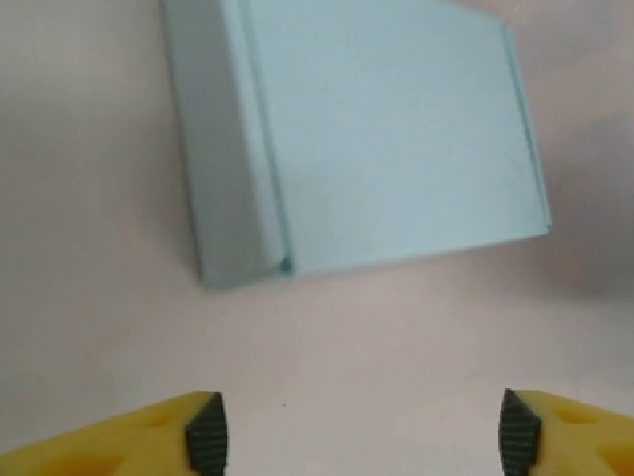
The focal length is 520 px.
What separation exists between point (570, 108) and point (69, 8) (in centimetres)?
32.2

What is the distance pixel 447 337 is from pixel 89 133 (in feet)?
0.55

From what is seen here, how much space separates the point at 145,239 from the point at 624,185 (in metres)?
0.37

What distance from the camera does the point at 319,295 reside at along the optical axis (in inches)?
7.75

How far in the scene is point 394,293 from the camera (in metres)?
0.22

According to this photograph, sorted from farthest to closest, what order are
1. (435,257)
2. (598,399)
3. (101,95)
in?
(598,399), (435,257), (101,95)

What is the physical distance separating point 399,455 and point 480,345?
2.82 inches

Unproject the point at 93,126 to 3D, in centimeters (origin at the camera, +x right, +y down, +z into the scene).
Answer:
(-6.6, -3.3, 15.8)

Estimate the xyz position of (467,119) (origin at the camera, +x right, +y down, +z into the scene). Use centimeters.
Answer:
(6.0, -4.8, 20.4)

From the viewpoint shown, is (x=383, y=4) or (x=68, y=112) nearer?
(x=68, y=112)

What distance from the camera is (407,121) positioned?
18.1 cm

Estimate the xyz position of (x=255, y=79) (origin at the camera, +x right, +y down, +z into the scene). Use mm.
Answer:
(-17, -45, 147)

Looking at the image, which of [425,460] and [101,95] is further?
[425,460]

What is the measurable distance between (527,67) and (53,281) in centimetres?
30.1

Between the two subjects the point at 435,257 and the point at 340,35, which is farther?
the point at 435,257

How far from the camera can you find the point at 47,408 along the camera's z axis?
140 mm

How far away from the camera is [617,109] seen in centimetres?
41.1

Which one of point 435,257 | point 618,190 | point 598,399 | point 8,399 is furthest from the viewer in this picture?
point 618,190

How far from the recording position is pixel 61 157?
5.96 inches

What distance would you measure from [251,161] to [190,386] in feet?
0.23

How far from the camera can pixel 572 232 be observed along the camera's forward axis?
326 mm

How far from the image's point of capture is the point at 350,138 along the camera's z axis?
162 mm

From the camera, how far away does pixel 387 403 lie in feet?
0.68
